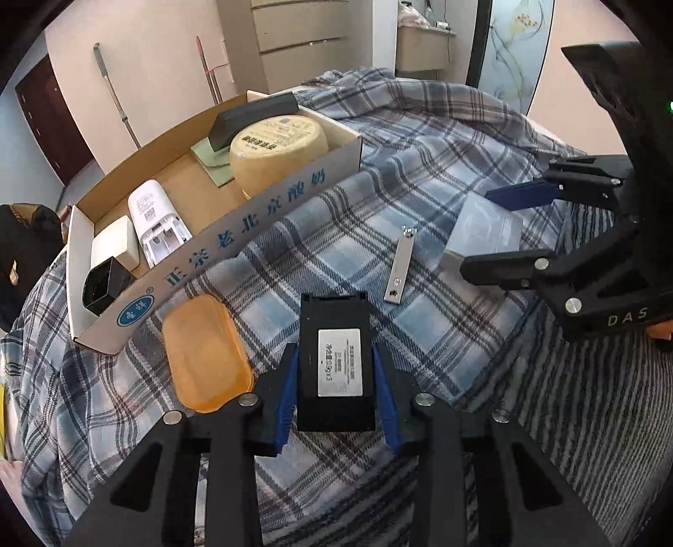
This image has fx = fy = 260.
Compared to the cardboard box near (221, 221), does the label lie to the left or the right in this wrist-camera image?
right
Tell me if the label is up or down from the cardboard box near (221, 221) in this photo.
down
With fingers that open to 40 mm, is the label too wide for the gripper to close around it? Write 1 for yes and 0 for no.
0
